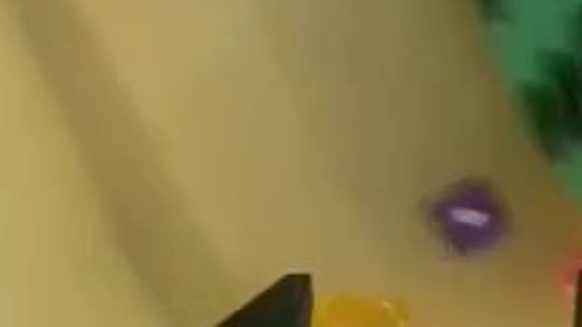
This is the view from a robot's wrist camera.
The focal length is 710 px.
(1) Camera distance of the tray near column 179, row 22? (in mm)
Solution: 170 mm.
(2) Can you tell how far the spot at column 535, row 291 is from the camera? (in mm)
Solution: 150 mm.
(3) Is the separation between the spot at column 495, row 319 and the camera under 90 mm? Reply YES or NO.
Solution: NO.
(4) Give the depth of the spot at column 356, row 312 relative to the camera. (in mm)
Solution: 154 mm.
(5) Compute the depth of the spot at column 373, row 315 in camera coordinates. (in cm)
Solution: 15.4 cm.
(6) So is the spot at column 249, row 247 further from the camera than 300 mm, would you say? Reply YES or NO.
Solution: NO.
